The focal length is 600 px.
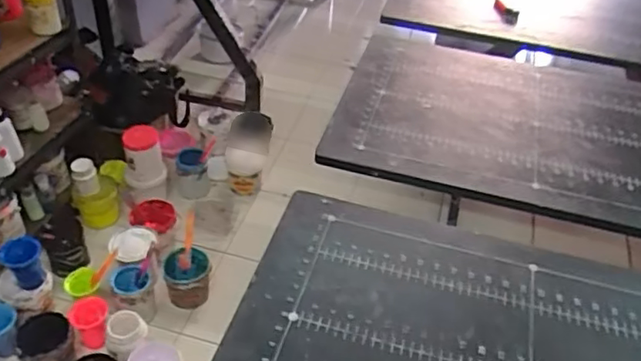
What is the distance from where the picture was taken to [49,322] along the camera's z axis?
1433 mm

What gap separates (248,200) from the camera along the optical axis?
1.879 meters

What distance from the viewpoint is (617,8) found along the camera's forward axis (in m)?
1.129

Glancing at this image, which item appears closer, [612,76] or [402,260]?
[402,260]

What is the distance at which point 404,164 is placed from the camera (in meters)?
0.827

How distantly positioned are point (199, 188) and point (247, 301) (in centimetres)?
123.1

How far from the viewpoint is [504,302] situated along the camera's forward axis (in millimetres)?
664

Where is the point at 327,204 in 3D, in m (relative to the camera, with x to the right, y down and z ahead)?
(0.009, 0.030, 0.772)

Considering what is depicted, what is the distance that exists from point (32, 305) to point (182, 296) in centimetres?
36.1

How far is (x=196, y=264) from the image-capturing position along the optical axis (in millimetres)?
1573

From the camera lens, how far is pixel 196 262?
157.4 cm

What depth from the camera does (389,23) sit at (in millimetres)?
1142

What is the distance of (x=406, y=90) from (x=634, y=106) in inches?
13.81

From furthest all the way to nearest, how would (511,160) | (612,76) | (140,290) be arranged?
1. (140,290)
2. (612,76)
3. (511,160)

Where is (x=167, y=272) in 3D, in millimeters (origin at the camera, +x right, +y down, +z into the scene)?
(-405, 244, 1587)

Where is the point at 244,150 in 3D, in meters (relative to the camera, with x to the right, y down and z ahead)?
(-0.252, -0.099, 1.993)

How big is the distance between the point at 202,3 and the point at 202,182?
2.127 ft

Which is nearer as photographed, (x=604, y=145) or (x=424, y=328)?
(x=424, y=328)

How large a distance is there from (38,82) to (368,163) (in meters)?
1.217

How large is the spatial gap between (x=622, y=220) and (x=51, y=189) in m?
1.460

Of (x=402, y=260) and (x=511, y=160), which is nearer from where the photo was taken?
(x=402, y=260)

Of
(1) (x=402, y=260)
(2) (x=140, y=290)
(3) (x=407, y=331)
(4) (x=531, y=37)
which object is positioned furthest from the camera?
(2) (x=140, y=290)

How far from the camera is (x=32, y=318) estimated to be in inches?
56.10
